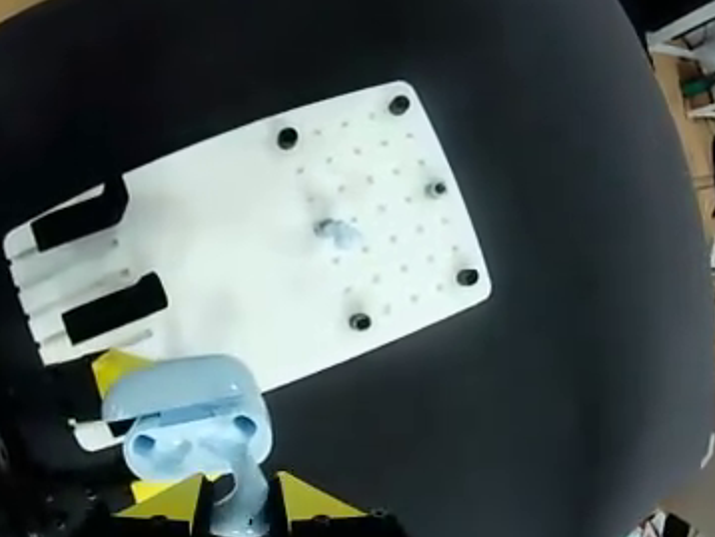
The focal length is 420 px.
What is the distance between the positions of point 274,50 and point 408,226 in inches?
5.90

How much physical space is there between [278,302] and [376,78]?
0.556 feet

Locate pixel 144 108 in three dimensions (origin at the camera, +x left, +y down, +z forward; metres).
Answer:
(0.132, -0.111, 0.240)

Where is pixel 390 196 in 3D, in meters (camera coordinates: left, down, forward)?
(-0.022, -0.046, 0.272)

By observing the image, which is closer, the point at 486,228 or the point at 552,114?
the point at 486,228

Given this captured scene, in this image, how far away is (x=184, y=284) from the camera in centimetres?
23.7

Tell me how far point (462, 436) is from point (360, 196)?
180 millimetres

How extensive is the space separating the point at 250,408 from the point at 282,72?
0.748ft

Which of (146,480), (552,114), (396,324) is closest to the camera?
(146,480)

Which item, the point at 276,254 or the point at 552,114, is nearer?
the point at 276,254

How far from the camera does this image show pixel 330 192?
10.31 inches

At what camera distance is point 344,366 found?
26.2 centimetres

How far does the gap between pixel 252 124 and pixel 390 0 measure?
159mm

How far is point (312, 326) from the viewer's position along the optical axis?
0.255m

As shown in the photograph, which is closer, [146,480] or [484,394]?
[146,480]

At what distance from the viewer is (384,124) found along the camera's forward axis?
10.78 inches

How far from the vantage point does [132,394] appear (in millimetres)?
105

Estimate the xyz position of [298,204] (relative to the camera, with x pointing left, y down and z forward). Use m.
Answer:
(0.035, -0.039, 0.256)

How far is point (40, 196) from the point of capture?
219mm

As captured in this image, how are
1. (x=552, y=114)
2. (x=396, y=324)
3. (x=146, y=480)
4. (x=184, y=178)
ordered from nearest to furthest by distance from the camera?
(x=146, y=480) < (x=184, y=178) < (x=396, y=324) < (x=552, y=114)

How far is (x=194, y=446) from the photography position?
0.119 m

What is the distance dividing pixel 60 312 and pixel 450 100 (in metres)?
0.304

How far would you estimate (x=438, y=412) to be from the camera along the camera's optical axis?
0.913 ft
